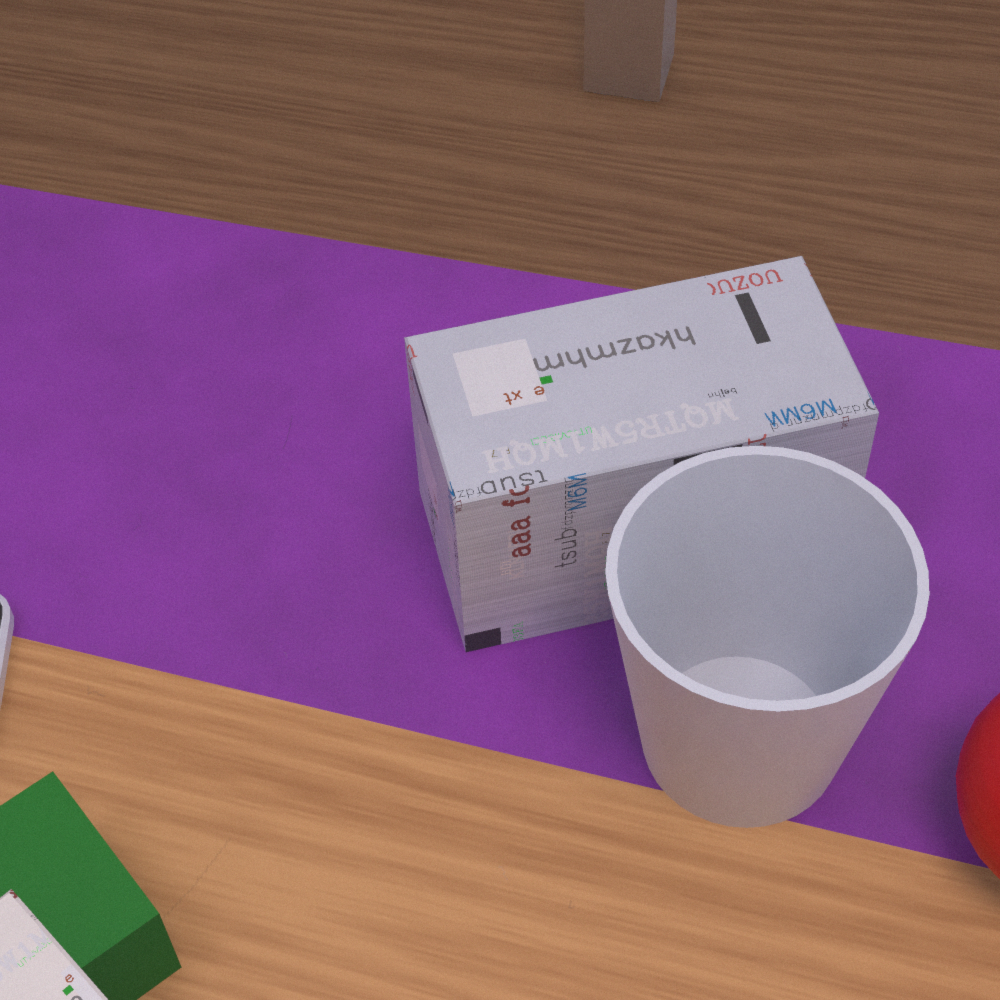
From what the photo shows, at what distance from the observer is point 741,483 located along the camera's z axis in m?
0.509

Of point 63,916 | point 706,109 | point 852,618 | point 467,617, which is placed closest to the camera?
point 63,916

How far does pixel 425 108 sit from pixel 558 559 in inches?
54.49

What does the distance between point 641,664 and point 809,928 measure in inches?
3.96

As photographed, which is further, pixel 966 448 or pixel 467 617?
pixel 966 448

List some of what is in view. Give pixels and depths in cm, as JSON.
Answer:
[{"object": "cup", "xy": [761, 622], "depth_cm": 54.8}]

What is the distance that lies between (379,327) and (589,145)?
3.972ft

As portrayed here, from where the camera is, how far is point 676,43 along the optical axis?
6.264 feet

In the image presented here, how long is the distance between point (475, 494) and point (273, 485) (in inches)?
4.83

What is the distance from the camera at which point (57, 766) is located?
0.549 m

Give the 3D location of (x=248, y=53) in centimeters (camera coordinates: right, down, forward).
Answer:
(-26.2, -46.5, 191.8)

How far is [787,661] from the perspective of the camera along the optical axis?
1.820ft

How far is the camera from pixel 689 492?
0.506m

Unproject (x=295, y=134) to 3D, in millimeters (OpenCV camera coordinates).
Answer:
(-204, -365, 1841)

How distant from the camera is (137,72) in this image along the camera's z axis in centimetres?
190.5

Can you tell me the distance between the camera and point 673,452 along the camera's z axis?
0.516 m

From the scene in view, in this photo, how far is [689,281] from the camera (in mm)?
555

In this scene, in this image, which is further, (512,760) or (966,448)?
(966,448)
